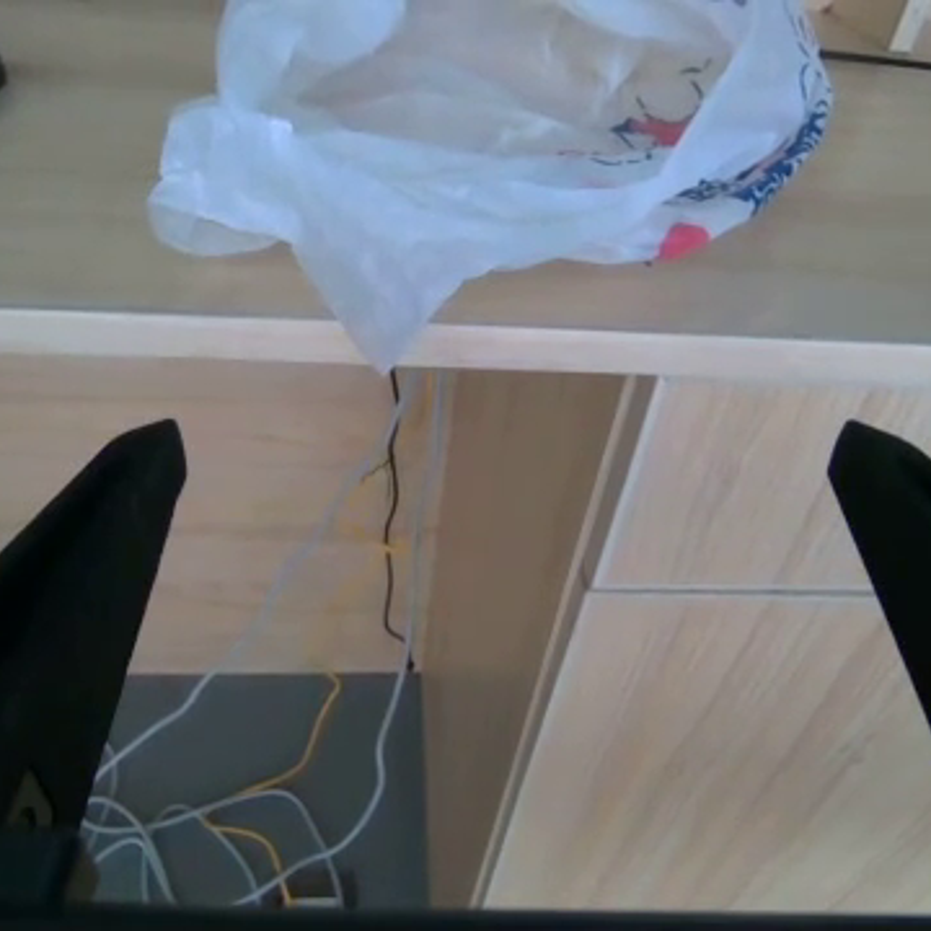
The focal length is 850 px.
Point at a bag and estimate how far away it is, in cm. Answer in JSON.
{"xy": [461, 182], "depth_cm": 24.9}
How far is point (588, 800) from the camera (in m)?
0.52
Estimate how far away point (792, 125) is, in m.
0.33
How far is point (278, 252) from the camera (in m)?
0.31
